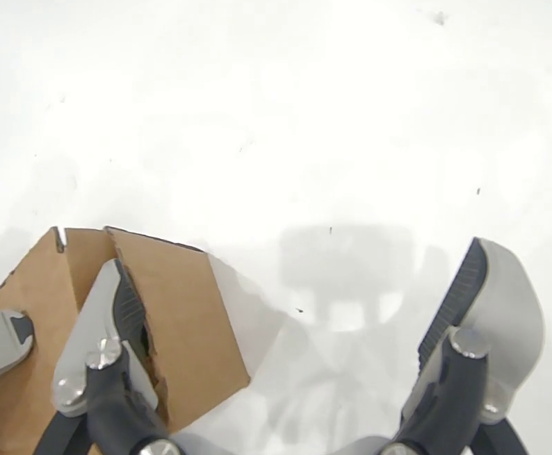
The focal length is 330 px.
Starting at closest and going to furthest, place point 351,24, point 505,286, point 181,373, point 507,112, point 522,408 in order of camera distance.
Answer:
point 505,286 → point 181,373 → point 522,408 → point 507,112 → point 351,24

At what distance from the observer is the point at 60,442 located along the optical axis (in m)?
0.07

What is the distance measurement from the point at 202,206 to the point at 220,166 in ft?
0.09

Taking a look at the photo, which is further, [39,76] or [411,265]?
[39,76]

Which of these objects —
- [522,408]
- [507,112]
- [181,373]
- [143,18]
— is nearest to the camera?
[181,373]

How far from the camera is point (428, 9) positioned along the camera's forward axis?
199mm

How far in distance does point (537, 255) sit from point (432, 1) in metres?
0.16

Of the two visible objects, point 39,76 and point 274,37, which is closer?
point 274,37

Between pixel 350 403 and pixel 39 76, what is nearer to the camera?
pixel 350 403

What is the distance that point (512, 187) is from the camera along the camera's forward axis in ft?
0.55

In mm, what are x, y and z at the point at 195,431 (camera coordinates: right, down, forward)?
(-44, 114, 180)

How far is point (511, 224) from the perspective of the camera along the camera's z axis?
0.535 ft

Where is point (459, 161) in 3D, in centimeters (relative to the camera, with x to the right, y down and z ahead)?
(9.7, -3.5, 17.6)

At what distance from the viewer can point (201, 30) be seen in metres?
0.24

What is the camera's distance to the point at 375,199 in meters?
0.18

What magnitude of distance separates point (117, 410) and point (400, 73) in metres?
0.21

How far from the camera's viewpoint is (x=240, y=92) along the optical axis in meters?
0.22

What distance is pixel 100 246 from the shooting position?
120 mm

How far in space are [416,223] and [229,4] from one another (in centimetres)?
20.1

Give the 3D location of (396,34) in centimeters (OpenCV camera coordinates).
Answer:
(7.3, -11.5, 20.1)

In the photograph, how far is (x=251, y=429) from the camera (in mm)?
173

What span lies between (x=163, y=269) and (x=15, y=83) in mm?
283

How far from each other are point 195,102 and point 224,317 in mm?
145
